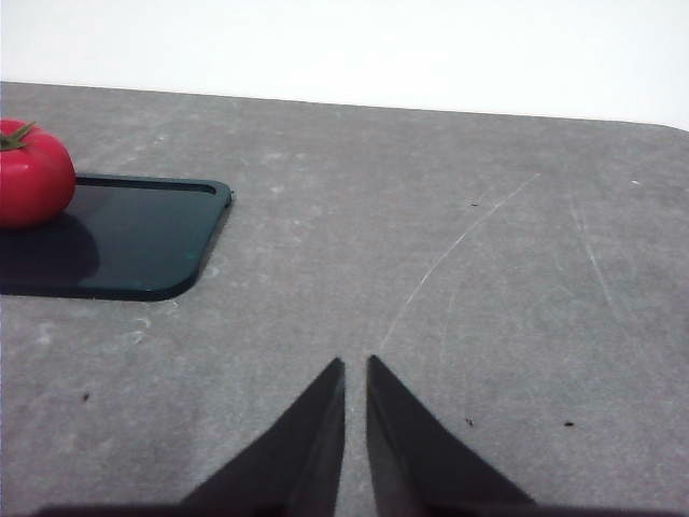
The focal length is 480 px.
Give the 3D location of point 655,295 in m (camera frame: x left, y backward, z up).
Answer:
(-0.224, -0.361, -0.029)

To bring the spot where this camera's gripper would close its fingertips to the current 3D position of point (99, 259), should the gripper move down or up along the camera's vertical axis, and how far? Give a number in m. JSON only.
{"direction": "up", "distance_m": 0.028}

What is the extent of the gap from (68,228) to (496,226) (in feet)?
1.14

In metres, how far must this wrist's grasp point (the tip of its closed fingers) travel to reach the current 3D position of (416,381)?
0.16

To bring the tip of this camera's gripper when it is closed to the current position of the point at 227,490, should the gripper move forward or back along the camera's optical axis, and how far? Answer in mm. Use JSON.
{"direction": "back", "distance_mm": 54}

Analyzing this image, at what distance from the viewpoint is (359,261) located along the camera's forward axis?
0.37 m

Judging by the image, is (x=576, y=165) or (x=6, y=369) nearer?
(x=6, y=369)

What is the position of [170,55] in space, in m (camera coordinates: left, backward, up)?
(0.246, -0.657, 0.272)

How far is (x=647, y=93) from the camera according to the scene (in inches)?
27.24

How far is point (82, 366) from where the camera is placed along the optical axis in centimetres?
26.4

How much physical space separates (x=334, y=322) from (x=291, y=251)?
0.09 m

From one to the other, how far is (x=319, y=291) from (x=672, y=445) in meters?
0.22

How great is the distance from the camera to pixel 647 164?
0.59 m

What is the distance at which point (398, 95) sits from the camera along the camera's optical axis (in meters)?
0.69

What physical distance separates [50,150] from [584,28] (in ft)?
2.10

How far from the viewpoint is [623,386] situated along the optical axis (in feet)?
0.93

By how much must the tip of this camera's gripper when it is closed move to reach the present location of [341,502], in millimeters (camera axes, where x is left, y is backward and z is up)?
(6, -90, -78)

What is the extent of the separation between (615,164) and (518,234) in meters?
0.24

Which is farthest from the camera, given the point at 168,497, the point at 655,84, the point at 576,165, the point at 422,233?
the point at 655,84

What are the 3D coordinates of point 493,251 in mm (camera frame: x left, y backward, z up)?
(-115, -396, 4)

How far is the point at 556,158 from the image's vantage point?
57.8 cm

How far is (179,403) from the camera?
0.819 feet

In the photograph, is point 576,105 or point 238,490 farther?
point 576,105

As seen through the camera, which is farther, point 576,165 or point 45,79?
point 45,79

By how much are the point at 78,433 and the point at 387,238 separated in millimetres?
252

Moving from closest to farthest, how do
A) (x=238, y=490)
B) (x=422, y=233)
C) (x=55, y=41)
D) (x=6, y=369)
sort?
1. (x=238, y=490)
2. (x=6, y=369)
3. (x=422, y=233)
4. (x=55, y=41)

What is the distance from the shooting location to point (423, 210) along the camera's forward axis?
447mm
